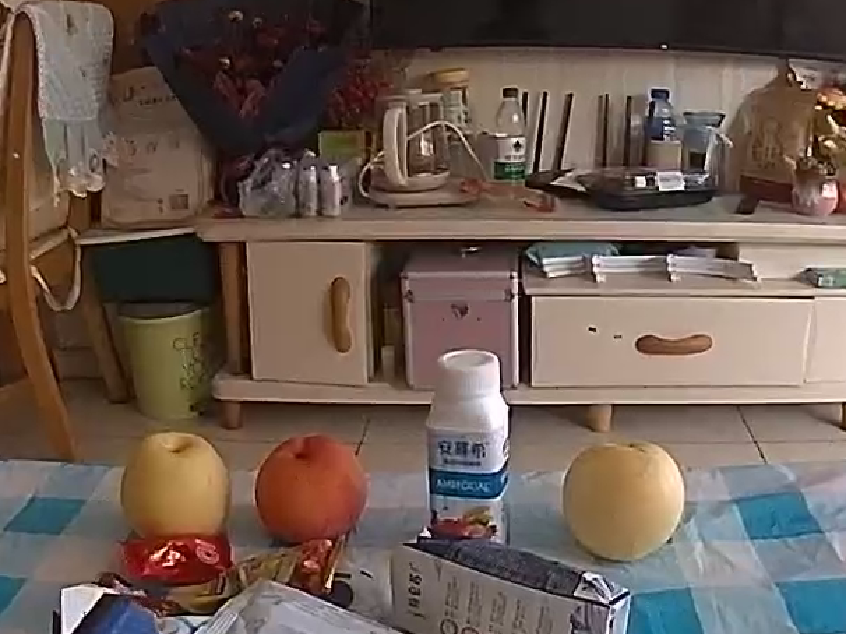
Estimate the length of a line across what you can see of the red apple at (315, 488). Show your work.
Physical size: about 7.6 cm
Edge pixels: (254, 488), (366, 488)
Size in the image = 366 - 254 = 112 px
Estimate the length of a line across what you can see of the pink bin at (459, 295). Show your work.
Physical size: about 21.0 cm
Edge pixels: (404, 318), (517, 316)
Size in the image = sqrt((517 - 404)^2 + (318 - 316)^2) = 113 px
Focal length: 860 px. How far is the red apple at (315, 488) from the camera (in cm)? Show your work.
Depth = focal length * physical size / size in the image = 860 * 7.6 / 112 = 58.4 cm
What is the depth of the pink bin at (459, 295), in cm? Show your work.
Depth = focal length * physical size / size in the image = 860 * 21.0 / 113 = 159.8 cm
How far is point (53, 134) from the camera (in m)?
1.367
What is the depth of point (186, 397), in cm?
176.1
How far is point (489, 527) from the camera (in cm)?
54.1
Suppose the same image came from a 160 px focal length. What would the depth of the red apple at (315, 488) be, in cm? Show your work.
Depth = focal length * physical size / size in the image = 160 * 7.6 / 112 = 10.9 cm
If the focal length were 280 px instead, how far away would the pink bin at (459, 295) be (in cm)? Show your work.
Depth = focal length * physical size / size in the image = 280 * 21.0 / 113 = 52.0 cm
